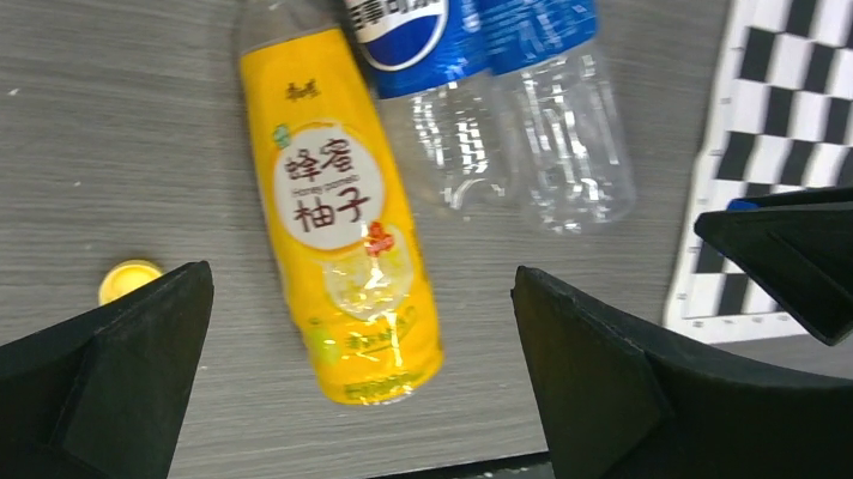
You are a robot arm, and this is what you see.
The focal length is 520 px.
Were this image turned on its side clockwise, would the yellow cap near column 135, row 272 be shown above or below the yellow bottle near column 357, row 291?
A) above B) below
A
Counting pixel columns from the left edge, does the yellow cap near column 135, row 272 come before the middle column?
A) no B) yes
B
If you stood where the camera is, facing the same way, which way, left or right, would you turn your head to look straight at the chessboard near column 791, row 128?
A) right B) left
A
